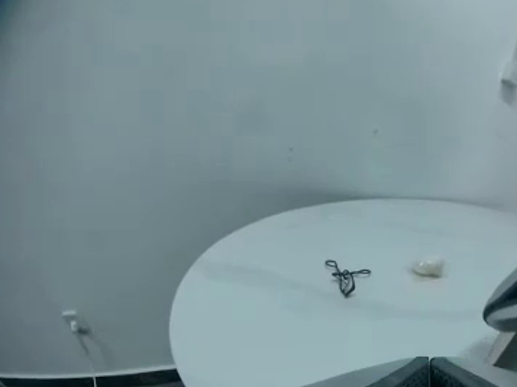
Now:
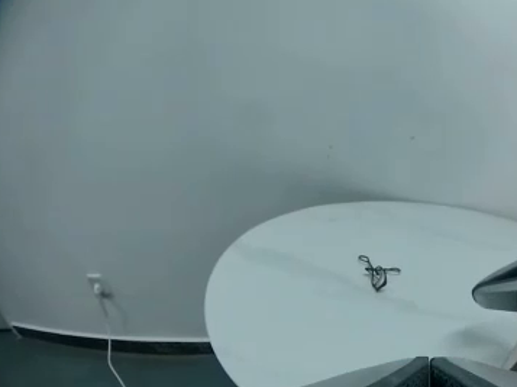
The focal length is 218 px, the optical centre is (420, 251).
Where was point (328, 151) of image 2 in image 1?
[289, 154]
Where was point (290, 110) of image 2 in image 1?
[246, 115]
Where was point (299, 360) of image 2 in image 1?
[269, 378]
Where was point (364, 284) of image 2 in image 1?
[332, 291]
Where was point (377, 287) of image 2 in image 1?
[345, 293]
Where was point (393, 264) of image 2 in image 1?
[362, 266]
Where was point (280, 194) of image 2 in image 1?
[244, 204]
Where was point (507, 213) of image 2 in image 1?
[480, 202]
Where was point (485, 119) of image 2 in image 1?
[450, 108]
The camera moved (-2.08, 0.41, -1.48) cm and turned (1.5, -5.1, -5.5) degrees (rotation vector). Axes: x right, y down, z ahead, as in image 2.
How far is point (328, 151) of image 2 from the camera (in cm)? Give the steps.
In image 1: (289, 154)
Lens distortion: too large to triangulate
Depth ≈ 59.3 cm
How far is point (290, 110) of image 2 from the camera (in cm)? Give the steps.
In image 1: (246, 115)
Lens distortion: too large to triangulate
Depth ≈ 48.8 cm
